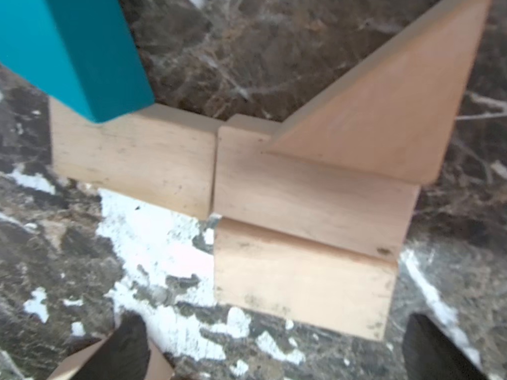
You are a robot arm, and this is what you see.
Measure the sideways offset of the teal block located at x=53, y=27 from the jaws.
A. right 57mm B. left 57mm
B.
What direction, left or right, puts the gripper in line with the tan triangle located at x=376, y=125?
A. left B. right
B.
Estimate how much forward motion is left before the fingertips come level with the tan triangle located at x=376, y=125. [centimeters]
0.7cm
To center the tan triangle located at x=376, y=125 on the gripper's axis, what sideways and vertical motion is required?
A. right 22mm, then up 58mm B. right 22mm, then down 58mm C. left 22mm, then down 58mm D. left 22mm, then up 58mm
A.
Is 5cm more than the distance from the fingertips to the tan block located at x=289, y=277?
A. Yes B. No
A.
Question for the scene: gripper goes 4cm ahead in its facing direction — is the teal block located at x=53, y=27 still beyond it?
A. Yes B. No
B.
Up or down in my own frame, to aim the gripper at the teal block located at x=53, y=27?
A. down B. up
B.
